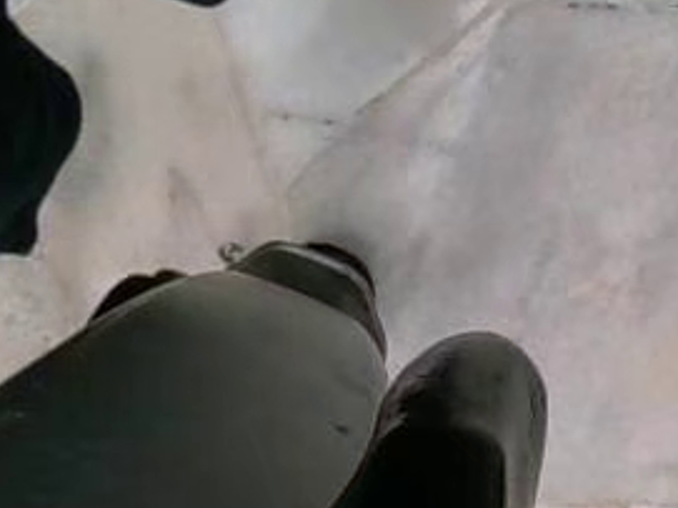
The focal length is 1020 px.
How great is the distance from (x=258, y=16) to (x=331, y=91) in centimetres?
6.0

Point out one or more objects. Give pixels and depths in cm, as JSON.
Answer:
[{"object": "marble floor", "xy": [564, 181], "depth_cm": 61.8}]

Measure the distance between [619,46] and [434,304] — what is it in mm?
194

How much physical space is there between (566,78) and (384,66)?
11.1 centimetres

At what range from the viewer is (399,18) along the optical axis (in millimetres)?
618

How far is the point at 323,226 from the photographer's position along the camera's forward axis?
628 mm

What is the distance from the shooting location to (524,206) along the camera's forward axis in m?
0.620

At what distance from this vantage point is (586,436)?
62.3 centimetres

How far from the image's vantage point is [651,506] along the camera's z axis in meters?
0.624

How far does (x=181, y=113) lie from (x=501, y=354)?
0.551 metres

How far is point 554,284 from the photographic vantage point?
2.038 feet

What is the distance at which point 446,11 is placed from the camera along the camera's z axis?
61.7 centimetres

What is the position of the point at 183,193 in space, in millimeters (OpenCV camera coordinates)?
(-90, -35, 630)

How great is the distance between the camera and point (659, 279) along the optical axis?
0.618 meters

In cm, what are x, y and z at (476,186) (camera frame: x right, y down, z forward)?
(8.5, -4.1, 62.1)
